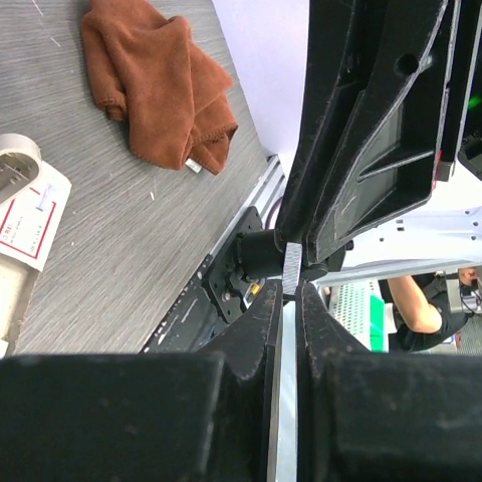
Moving straight along its axis, the tool tip reaches the level of the white label after 0.084 m.
To bring the tool in line with the white label, nudge it left.
